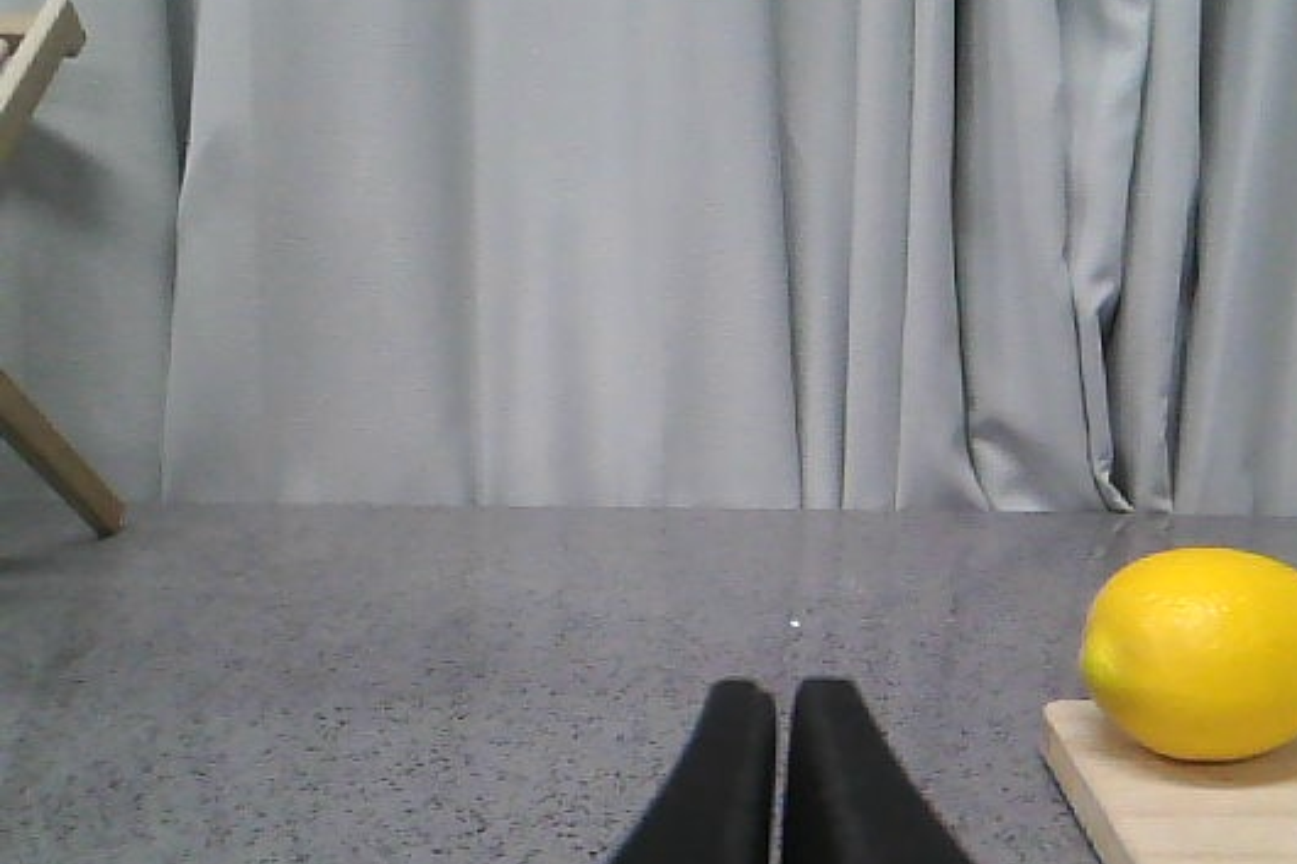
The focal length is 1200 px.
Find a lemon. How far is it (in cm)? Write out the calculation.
Location: (1215, 644)
Opposite edges: (1215, 549), (1215, 759)
Size in the image = 759 - 549 = 210 px
Real size ≈ 6.4 cm
Distance from the camera = focal length · real size / size in the image = 1200 · 6.4 / 210 = 36.6 cm
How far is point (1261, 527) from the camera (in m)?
0.736
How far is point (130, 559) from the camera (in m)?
0.615
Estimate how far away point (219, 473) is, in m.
0.718
